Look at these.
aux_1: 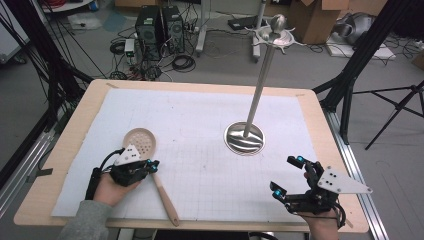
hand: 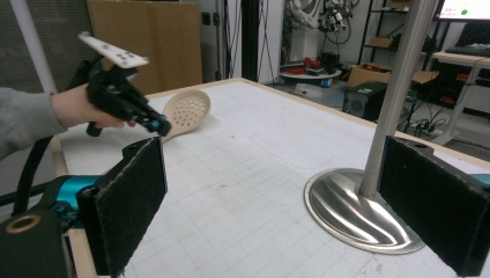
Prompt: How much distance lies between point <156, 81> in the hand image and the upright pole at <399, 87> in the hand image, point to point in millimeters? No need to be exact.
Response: 2027

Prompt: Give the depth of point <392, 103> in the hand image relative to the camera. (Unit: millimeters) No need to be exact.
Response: 246

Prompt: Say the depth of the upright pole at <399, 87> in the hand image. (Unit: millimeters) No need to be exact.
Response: 238

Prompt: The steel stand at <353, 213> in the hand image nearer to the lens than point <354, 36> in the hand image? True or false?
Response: true

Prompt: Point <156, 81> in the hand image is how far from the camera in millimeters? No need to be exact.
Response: 2026

